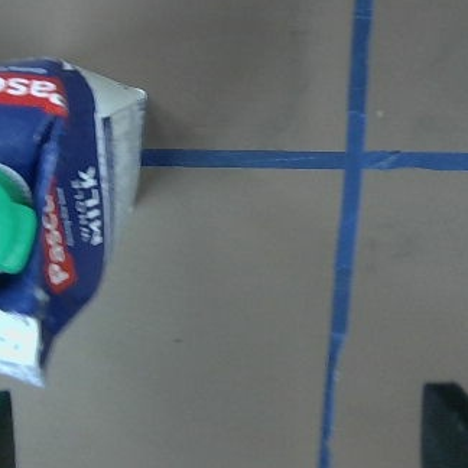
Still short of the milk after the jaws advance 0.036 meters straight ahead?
Nope.
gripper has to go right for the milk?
Nope.
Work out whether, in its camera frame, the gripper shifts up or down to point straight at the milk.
up
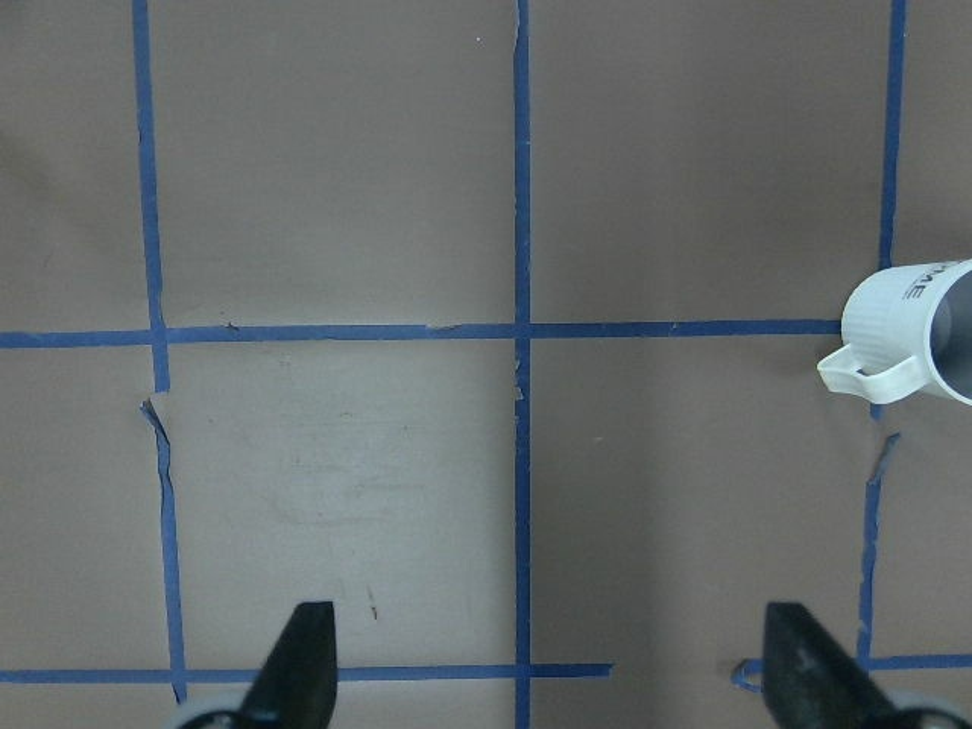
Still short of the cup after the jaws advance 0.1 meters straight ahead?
Yep.
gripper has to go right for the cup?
Yep.
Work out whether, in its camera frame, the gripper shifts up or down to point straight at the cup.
up
